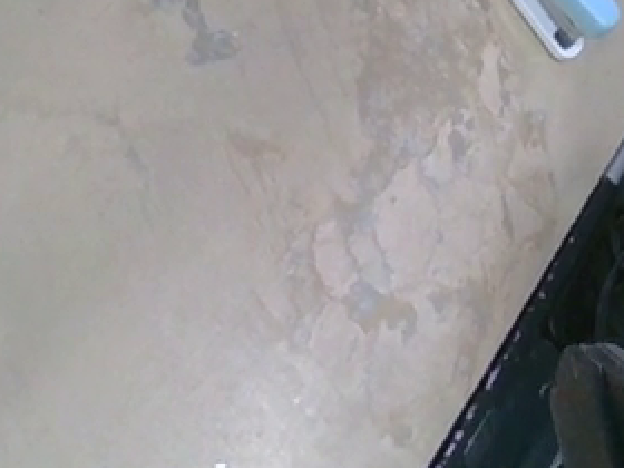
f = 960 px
Tell me how far into the scene the surface at <551, 368> sits, measured from the camera. Report lengths in centimetres. Digits only.
58.7
how far is it the surface at <551, 368> to the surface at <284, 273>
Report lengths in centimetres. Digits only.
18.4
Please give distance of the surface at <475, 431> from the surface at <163, 255>. Report lengths in centimetres. Digits only.
20.7
Give me the range from the camera to the surface at <163, 255>. Report lengths in centimetres. Digits only.
49.7
Depth to the surface at <573, 168>, please. Report lengths in centimetres. Digits only.
64.3
Quick one: the surface at <388, 63> or the surface at <88, 197>, which is farther out from the camera?
surface at <388, 63>
